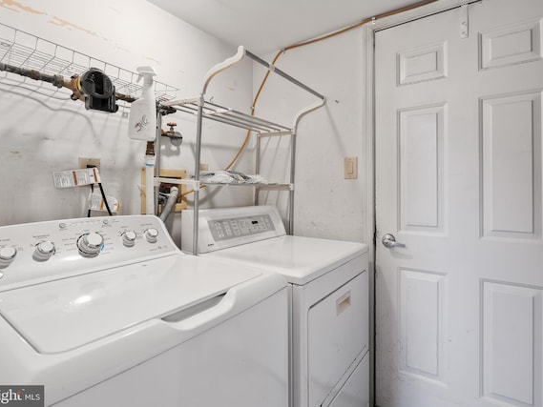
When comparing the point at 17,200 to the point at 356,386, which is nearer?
the point at 17,200

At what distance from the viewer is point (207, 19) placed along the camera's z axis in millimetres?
1725

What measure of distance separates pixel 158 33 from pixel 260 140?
901 mm

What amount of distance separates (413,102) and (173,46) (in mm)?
1337

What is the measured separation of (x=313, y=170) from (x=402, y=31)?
2.98 ft

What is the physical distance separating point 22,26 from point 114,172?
1.99ft

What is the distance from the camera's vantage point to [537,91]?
128 cm

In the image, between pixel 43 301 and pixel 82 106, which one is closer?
pixel 43 301

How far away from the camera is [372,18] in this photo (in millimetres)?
1678

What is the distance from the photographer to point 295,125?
1999mm

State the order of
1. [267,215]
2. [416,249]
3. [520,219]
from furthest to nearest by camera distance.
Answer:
[267,215]
[416,249]
[520,219]

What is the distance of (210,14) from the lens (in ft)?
5.51

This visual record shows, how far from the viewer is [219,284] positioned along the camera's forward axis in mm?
906

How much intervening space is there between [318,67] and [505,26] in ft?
3.17

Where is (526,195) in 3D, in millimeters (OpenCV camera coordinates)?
(1146, -34, 1302)

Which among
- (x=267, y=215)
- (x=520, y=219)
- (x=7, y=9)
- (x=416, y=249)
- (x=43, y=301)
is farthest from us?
(x=267, y=215)

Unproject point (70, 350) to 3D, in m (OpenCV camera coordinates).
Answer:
(-0.35, 0.26, 0.55)

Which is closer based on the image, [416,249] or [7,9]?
[7,9]

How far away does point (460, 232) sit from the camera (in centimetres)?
145

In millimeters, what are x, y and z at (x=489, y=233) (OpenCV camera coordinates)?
(1040, 141, 1391)

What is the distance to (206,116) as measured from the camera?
167cm

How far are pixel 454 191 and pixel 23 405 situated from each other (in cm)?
167

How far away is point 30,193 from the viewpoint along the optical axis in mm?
1165
